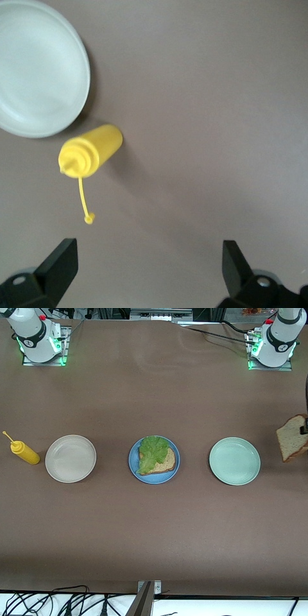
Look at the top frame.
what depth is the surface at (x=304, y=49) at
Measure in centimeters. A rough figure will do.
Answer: 36 centimeters
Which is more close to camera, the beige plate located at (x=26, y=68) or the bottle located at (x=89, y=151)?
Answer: The bottle
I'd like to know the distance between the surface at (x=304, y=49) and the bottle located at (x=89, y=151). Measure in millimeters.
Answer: 347 millimeters
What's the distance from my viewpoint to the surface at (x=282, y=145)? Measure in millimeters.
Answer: 400 millimeters
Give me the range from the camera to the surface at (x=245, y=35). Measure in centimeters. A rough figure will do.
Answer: 37 centimeters
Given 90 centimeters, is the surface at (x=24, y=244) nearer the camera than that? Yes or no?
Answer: Yes
